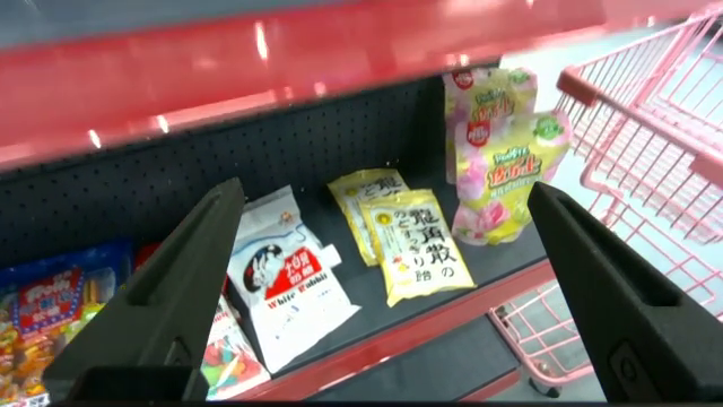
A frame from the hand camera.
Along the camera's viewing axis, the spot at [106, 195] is 512 millimetres out.
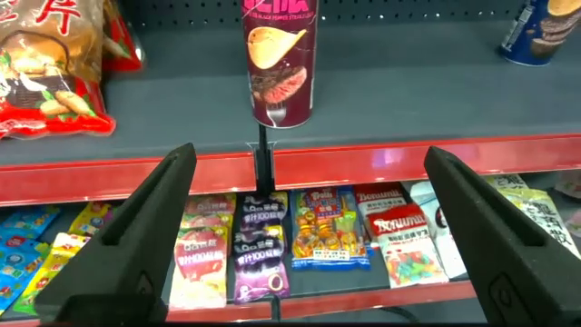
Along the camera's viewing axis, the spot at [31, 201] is 293 millimetres out.
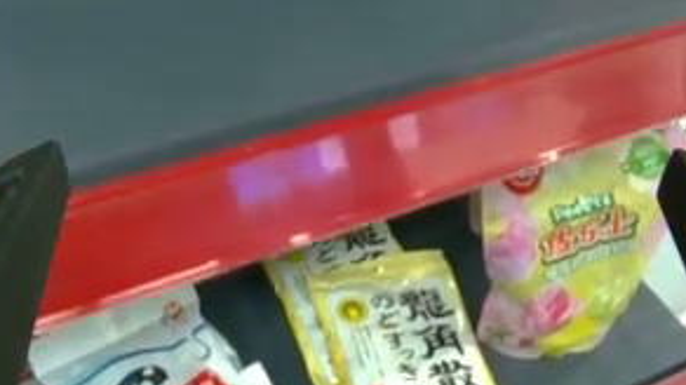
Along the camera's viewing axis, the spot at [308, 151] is 258 millimetres out.
